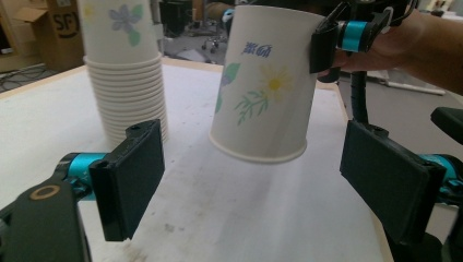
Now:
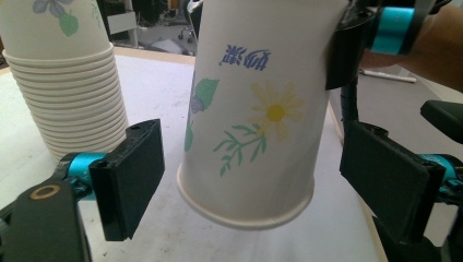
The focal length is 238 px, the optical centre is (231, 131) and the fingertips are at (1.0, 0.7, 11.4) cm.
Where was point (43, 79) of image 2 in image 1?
[109, 78]
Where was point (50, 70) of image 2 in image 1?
[116, 72]
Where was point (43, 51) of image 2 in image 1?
[113, 58]
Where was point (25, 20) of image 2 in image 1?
[105, 35]
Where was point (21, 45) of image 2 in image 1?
[98, 53]
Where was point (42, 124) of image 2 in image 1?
[104, 114]
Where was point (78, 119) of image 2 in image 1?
[131, 111]
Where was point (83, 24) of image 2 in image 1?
[143, 38]
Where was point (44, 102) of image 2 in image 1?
[108, 96]
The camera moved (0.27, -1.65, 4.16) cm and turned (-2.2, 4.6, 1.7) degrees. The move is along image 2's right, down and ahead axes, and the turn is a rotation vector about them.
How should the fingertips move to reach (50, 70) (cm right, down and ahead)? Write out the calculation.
In image 1: (116, 72)
Lens distortion: small
Without the rotation = (116, 72) rotated by (2.2, -4.6, -1.7) degrees = (88, 63)
Shift in x = 88 - 50 = 38 px
Pixels from centre = 88 - 231 = -143 px
Depth = (focal length * move right - pixels from centre * move ahead) / shift = (238 * 0.27 - (-143) * 4.16) / 38 = (64.26 - (-594.88)) / 38 = 659.14 / 38 = 17.3 cm
Right of the camera: about -13.3 cm
Down from the camera: about -4.5 cm
From the fingertips = (right, down, depth) - fingertips = (-13.3, -4.5, 17.3) - (1.0, 0.7, 11.4) = (-14.3, -5.2, 5.9) cm
Is that point where the fingertips would close? no
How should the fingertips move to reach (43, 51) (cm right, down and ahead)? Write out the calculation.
In image 1: (113, 58)
Lens distortion: small
Without the rotation = (113, 58) rotated by (2.2, -4.6, -1.7) degrees = (84, 48)
Shift in x = 84 - 43 = 41 px
Pixels from centre = 84 - 231 = -147 px
Depth = (focal length * move right - pixels from centre * move ahead) / shift = (238 * 0.27 - (-147) * 4.16) / 41 = (64.26 - (-611.52)) / 41 = 675.78 / 41 = 16.5 cm
Right of the camera: about -13.2 cm
Down from the camera: about -5.6 cm
From the fingertips = (right, down, depth) - fingertips = (-13.2, -5.6, 16.5) - (1.0, 0.7, 11.4) = (-14.2, -6.3, 5.1) cm
Is that point where the fingertips would close? no
